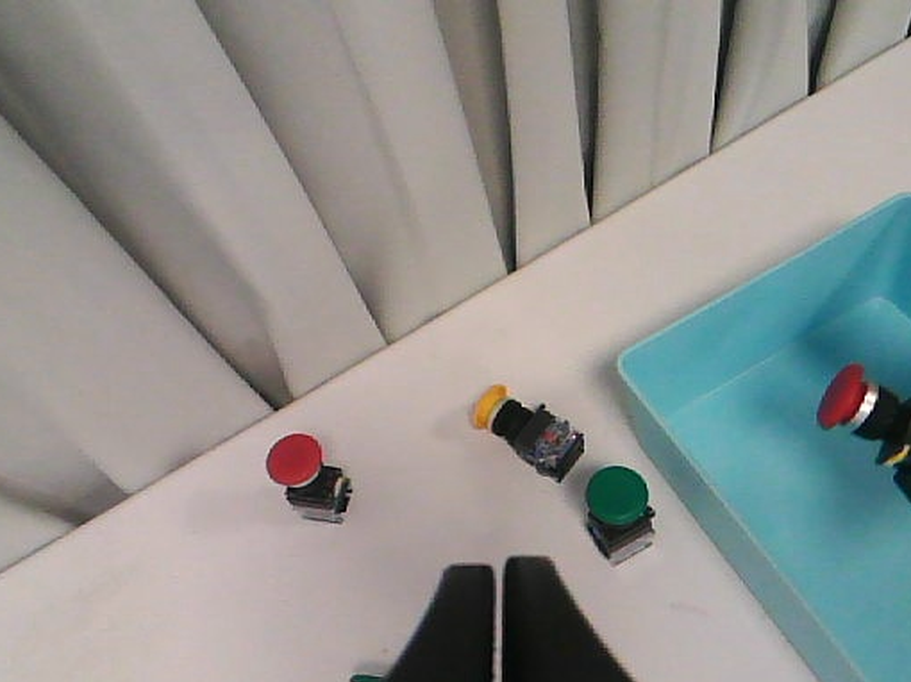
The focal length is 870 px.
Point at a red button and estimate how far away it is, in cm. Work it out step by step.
Location: (297, 454)
Opposite edges: (267, 460), (322, 460)
Apparent span = 322 - 267 = 55 px
Physical span ~ 3.7 cm
Distance from the camera = focal length * physical span / apparent span = 870 * 3.7 / 55 = 58.5 cm
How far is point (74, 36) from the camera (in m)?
0.392
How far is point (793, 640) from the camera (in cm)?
52.0
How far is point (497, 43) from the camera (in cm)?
53.6
